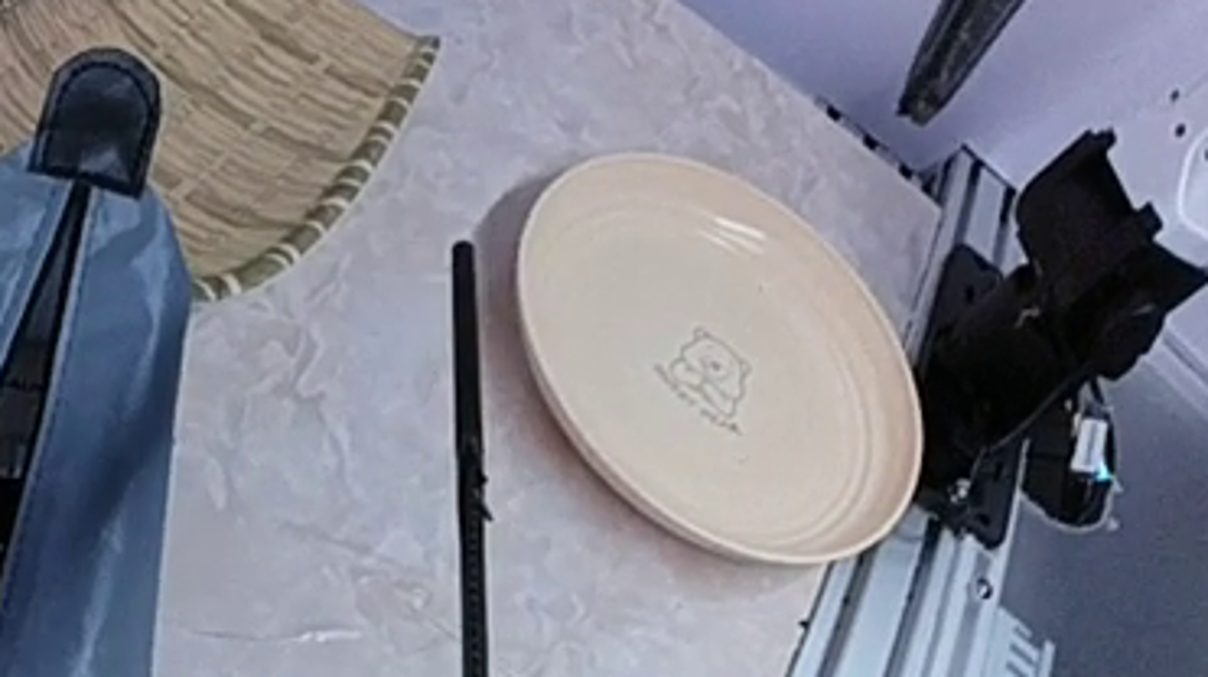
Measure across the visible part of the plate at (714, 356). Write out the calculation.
Physical size ≈ 19.7 cm
Edges: (547, 192), (887, 532)
Size in pixels = √((887 - 547)² + (532 - 192)²) = 481 px
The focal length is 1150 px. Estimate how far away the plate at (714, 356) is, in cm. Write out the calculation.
Depth = focal length × physical size / size in pixels = 1150 × 19.7 / 481 = 47.1 cm
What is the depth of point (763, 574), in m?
0.437
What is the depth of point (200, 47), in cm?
45.5
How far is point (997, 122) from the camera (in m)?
0.687
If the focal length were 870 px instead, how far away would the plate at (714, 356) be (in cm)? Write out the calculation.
Depth = focal length × physical size / size in pixels = 870 × 19.7 / 481 = 35.6 cm
